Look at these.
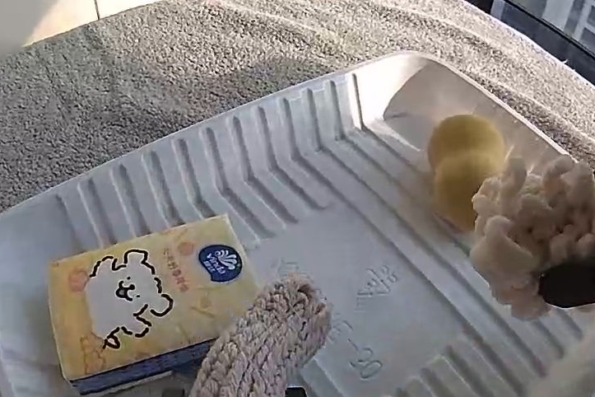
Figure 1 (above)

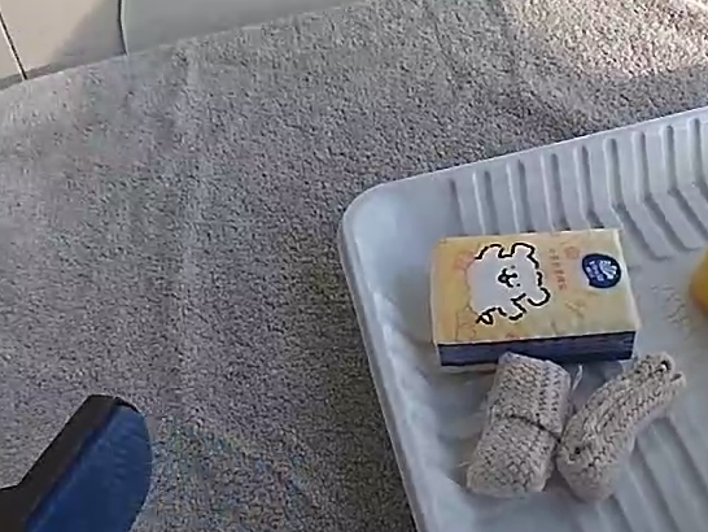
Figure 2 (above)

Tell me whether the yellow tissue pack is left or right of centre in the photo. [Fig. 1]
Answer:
Left.
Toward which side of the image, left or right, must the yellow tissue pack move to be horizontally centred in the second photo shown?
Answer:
Left.
